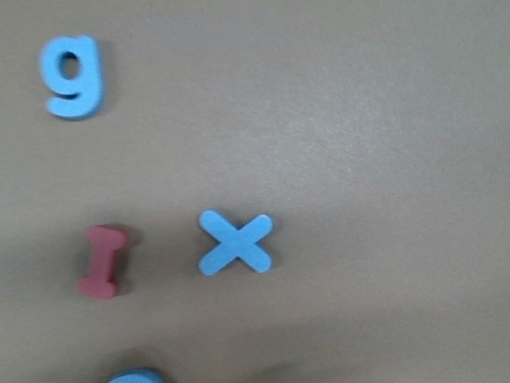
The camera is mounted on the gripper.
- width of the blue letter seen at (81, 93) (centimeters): 2.4
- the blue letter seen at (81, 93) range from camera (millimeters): 190
